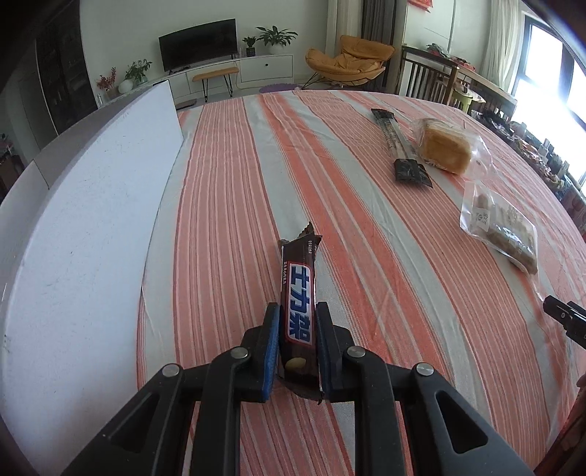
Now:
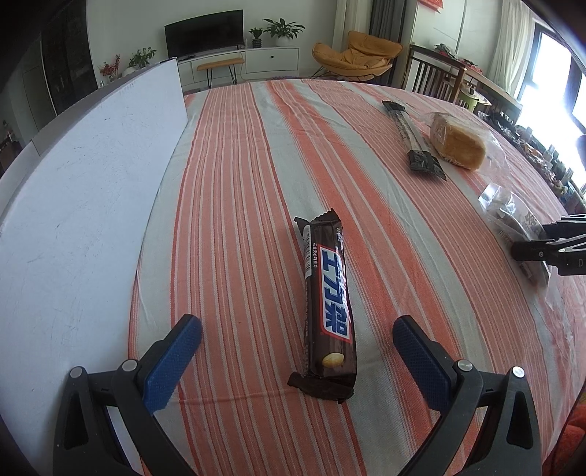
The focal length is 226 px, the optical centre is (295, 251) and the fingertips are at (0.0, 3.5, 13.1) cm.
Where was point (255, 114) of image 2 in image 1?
[247, 131]
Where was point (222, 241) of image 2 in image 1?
[217, 259]
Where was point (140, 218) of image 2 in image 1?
[142, 237]
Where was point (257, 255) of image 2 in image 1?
[249, 271]
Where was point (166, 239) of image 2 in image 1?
[167, 257]
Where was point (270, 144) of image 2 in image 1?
[260, 161]
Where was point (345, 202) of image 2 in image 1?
[331, 216]
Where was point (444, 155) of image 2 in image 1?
[431, 161]
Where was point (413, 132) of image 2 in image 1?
[400, 140]
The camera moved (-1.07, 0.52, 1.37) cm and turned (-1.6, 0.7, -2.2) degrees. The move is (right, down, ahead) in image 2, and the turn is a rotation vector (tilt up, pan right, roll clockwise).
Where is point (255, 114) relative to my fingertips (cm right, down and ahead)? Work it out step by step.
In image 1: (247, 131)
Lens distortion: too large to triangulate
Depth ≈ 25.3 cm
Right of the camera ≈ -5.2 cm
Down from the camera ≈ -17.9 cm
Offset = (right, down, depth) - fingertips = (-5.2, -17.9, 25.3) - (0.0, 3.5, 13.1) = (-5.2, -21.4, 12.2) cm
Would closing now pinch that exact spot? no
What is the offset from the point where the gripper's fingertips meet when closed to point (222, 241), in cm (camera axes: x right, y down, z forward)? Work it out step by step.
In image 1: (217, 259)
Lens distortion: small
With the camera's turn undone = (217, 259) rotated by (1.6, -0.7, 2.2) degrees = (214, 250)
Disparity in y = 250 - 241 = 9 px, too small to triangulate
Depth ≈ 14.2 cm
Right of the camera ≈ -4.8 cm
Down from the camera ≈ -0.7 cm
Offset = (right, down, depth) - fingertips = (-4.8, -0.7, 14.2) - (0.0, 3.5, 13.1) = (-4.8, -4.2, 1.1) cm
Would closing now pinch that exact spot? no
